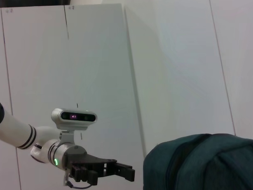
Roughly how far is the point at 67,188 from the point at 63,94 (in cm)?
55.6

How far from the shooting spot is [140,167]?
1.548m

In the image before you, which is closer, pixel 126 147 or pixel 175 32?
pixel 175 32

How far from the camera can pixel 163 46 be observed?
116.1 centimetres

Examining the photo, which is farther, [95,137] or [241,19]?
[95,137]

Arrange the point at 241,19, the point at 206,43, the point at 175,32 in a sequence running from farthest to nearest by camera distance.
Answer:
the point at 175,32
the point at 206,43
the point at 241,19

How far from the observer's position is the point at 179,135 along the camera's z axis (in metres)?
1.102

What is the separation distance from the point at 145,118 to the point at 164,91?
34.6 cm

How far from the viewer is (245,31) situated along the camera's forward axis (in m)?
0.693

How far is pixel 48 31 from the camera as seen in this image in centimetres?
159.0

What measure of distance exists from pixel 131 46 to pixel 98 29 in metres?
0.251

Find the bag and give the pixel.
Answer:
(205, 165)

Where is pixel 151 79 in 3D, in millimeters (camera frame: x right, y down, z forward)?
(132, -82, 1341)

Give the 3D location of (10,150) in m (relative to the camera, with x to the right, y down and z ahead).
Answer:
(-0.666, 0.320, 1.454)

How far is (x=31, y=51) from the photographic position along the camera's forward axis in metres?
1.556

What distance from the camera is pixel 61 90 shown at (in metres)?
1.549

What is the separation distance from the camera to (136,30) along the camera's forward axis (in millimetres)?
1467

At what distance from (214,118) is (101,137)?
84.2cm
